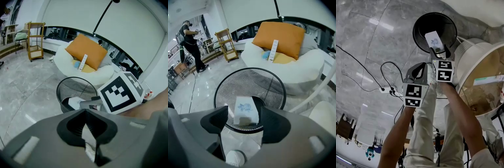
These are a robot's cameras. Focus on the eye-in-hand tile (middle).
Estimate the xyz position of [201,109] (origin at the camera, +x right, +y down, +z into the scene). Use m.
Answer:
(-0.514, 0.275, 0.331)

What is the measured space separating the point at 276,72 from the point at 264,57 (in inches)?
6.72

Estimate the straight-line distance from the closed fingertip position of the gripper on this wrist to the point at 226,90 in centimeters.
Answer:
13.6

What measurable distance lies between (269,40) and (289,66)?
31.2 centimetres

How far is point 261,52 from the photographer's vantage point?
1.627 feet

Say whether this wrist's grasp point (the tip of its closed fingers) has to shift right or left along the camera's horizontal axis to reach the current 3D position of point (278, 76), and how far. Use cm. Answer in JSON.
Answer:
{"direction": "right", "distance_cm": 20.5}

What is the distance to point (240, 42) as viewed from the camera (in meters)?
1.117

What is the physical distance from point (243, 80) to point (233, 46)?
1.023 meters

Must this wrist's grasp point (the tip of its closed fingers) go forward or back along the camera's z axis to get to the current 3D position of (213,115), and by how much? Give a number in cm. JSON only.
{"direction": "back", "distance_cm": 6.3}

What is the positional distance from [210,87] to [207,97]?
0.154 meters

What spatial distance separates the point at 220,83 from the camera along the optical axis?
0.180 metres

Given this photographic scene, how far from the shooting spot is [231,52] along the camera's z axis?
91.2 centimetres

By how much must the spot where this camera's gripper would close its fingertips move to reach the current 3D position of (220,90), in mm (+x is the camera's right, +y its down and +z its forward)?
(-99, -21, 65)

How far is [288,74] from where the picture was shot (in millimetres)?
310

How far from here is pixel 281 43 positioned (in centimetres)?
35.0

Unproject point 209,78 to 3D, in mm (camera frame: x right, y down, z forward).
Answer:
(-741, -99, 683)

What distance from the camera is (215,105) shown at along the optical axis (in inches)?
5.03

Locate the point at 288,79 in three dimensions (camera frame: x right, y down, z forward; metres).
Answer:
(0.242, -0.025, 0.295)

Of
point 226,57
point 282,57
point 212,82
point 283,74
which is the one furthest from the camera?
point 226,57

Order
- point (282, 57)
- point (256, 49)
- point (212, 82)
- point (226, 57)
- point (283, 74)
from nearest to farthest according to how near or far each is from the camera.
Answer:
point (283, 74) < point (282, 57) < point (256, 49) < point (212, 82) < point (226, 57)

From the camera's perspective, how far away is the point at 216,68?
2.904 ft

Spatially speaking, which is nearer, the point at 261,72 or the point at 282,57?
the point at 261,72

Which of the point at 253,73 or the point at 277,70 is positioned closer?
the point at 253,73

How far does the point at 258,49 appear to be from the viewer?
19.26 inches

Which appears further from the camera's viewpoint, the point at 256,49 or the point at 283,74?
the point at 256,49

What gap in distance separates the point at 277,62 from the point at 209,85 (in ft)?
2.853

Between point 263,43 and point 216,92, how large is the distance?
601 mm
